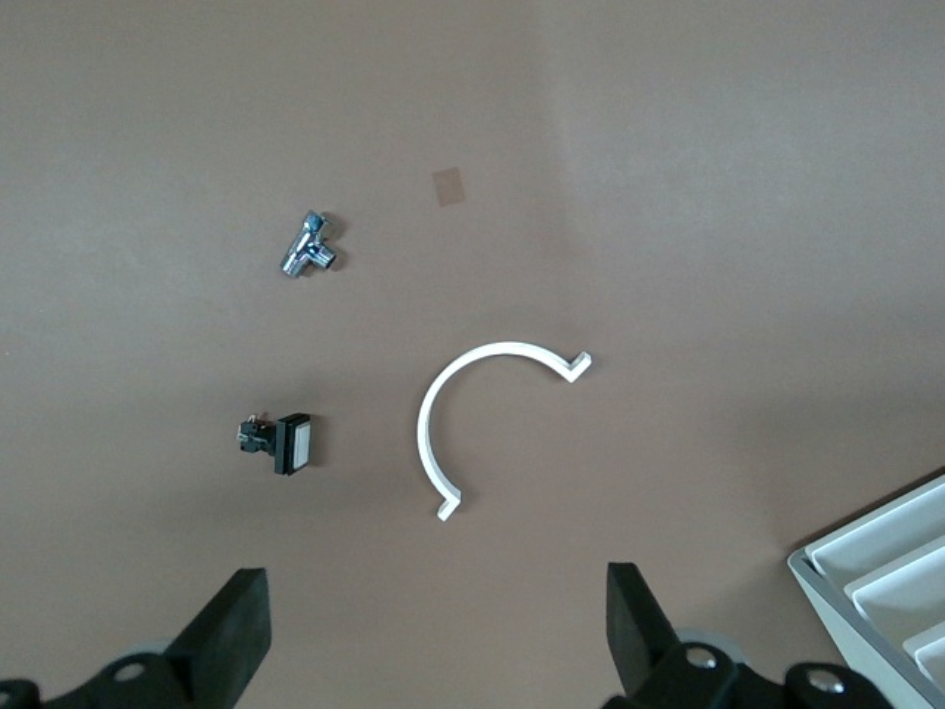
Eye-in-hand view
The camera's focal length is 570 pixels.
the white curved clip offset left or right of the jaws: Right: 0.089m.
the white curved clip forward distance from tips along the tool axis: 0.332m.
